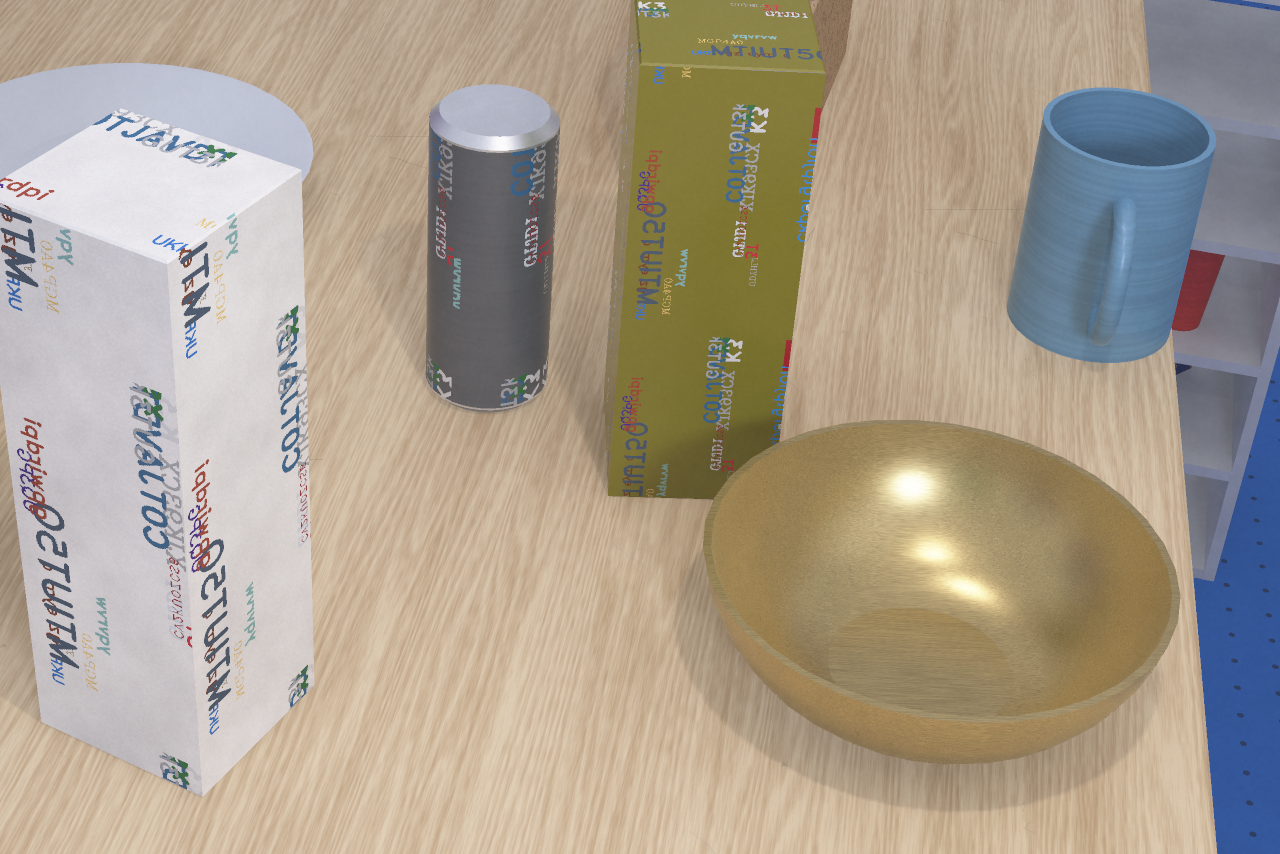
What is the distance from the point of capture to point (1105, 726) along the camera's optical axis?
0.825 m

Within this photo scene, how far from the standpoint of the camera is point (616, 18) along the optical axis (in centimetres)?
128.7

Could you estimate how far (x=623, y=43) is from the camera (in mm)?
1261

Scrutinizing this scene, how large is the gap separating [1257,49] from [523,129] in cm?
149.4

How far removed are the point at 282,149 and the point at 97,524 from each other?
1.395ft

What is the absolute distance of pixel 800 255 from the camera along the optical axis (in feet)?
2.800

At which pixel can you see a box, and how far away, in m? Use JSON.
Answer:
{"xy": [159, 440], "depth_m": 0.681}

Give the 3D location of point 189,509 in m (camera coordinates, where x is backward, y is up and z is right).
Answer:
(-0.696, -0.026, -0.140)

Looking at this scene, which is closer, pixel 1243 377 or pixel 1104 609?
pixel 1104 609

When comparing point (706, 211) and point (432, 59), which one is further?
point (432, 59)

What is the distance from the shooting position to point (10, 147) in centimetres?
110.6

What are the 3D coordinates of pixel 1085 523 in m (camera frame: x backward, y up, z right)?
(-0.857, -0.037, 0.171)

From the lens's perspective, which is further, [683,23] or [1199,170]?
[1199,170]

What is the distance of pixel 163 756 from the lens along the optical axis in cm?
76.4

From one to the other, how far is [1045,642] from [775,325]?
6.30 inches

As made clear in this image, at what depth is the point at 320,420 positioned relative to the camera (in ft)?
3.112

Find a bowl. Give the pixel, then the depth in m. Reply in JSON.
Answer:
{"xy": [938, 588], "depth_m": 0.875}

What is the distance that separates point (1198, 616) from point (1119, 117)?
1383 mm

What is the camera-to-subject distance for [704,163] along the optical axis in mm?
829
